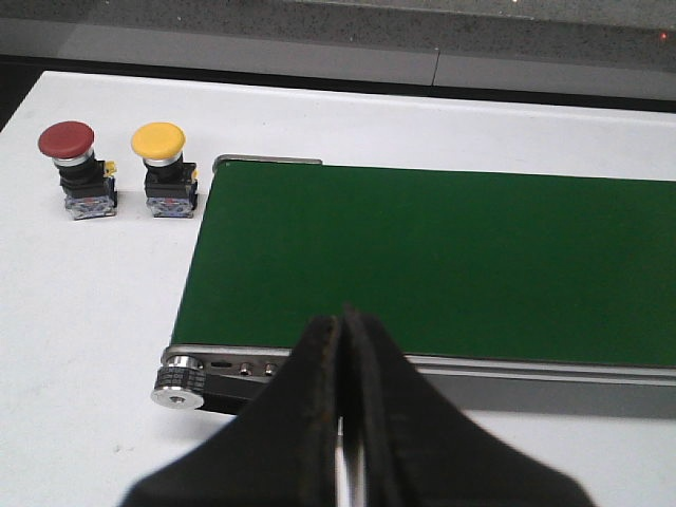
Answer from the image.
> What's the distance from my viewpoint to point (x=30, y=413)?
Somewhere near 0.324 m.
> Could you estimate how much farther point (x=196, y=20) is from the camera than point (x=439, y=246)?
Point (x=196, y=20) is farther by 0.162 m.
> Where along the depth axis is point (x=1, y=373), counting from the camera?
That's 0.340 m.
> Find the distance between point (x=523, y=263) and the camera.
I'd say 0.335 m.
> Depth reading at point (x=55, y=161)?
Looks like 0.376 m.
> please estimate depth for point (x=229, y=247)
Looks like 0.333 m.
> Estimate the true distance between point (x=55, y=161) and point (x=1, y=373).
It's about 0.148 m.
